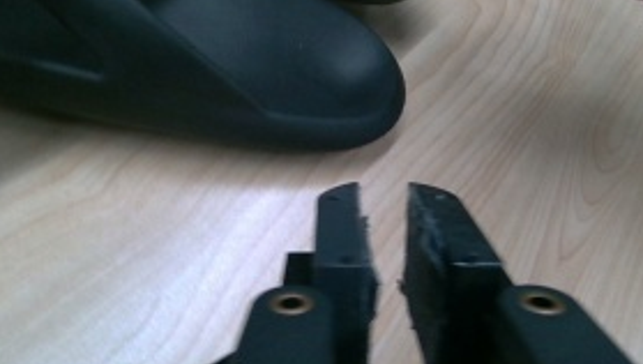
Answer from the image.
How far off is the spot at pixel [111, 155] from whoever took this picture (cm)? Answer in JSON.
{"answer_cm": 21.1}
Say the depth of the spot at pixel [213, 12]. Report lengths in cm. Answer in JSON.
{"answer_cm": 23.1}
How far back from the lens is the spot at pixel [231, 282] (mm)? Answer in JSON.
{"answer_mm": 194}
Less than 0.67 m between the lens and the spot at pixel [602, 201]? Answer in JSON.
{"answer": true}
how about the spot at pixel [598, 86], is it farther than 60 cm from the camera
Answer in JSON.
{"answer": false}
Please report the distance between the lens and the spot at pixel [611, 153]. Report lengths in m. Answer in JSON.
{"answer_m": 0.297}
